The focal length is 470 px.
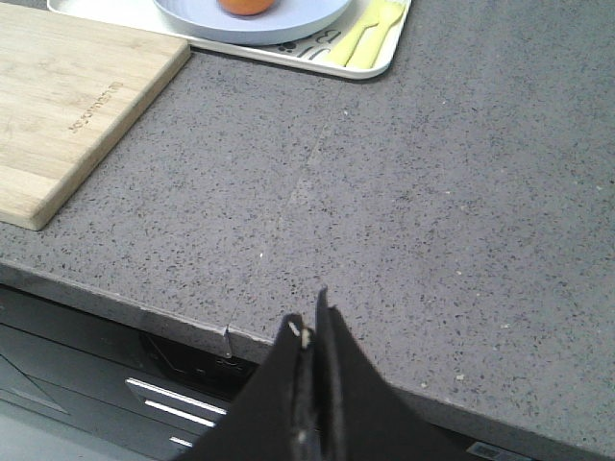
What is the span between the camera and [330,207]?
350 millimetres

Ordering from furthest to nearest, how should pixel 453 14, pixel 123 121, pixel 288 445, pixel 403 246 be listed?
1. pixel 453 14
2. pixel 123 121
3. pixel 403 246
4. pixel 288 445

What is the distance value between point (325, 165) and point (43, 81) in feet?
0.863

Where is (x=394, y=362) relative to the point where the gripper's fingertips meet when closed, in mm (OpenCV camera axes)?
(50, 52, 162)

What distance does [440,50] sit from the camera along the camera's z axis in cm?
49.0

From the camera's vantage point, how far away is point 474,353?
0.283m

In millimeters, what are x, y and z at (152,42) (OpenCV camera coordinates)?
(-147, -171, 461)

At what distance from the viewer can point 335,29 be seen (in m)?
0.503

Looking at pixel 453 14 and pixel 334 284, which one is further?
pixel 453 14

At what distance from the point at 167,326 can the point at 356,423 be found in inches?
10.15

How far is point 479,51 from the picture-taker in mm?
490

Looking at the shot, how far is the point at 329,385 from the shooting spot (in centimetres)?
8.4

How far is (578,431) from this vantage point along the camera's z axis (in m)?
0.257

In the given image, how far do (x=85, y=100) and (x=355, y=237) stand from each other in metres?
0.260

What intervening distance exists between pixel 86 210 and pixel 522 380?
1.020 feet

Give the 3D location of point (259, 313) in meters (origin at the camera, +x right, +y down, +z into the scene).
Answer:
(-0.028, 0.059, 0.296)

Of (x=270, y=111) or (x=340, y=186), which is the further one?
(x=270, y=111)

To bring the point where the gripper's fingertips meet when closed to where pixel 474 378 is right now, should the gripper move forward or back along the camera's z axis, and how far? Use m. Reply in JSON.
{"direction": "forward", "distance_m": 0.157}

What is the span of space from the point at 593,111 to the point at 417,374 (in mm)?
314

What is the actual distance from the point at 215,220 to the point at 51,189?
0.119 m

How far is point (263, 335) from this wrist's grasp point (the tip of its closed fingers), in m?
0.177

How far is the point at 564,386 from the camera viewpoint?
272mm

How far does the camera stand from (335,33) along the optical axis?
0.497 m

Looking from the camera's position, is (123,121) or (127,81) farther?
(127,81)

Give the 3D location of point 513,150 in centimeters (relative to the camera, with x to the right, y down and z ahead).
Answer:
(17.4, -5.8, 39.7)

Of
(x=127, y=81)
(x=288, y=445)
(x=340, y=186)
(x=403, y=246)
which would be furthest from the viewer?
(x=127, y=81)

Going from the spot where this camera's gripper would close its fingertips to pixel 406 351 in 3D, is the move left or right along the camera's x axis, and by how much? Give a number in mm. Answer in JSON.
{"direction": "right", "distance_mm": 58}
